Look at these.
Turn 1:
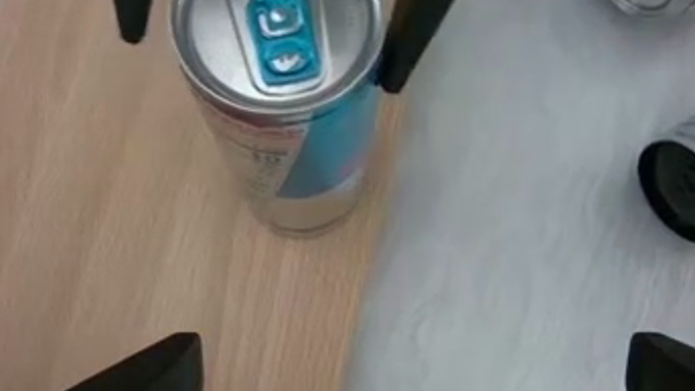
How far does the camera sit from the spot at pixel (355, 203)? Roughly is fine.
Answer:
About 28 cm.
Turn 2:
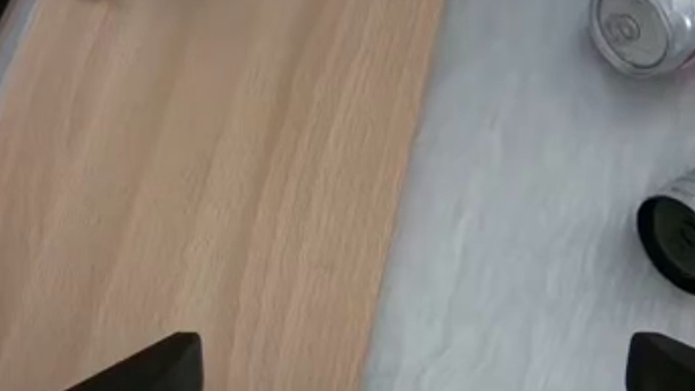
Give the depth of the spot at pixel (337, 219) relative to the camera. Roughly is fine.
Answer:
Roughly 29 cm.
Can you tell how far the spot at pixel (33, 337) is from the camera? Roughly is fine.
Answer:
Roughly 27 cm from the viewpoint.
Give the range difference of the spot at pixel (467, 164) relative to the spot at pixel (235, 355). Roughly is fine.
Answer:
by 8 cm
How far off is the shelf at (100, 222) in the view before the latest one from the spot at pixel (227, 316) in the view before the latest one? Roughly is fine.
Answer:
Approximately 7 cm.
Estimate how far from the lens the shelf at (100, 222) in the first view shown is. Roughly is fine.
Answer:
Depth: 27 cm.
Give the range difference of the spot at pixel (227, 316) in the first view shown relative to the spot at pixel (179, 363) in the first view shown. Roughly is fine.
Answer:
Around 17 cm deeper.
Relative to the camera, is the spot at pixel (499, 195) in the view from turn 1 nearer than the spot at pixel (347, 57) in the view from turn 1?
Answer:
Nope
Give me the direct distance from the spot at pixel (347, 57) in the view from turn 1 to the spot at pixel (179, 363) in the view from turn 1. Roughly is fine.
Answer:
Roughly 9 cm.
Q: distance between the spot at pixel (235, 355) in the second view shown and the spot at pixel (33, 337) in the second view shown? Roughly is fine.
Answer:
I get 8 cm.
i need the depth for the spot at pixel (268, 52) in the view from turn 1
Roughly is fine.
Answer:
Looks like 15 cm.
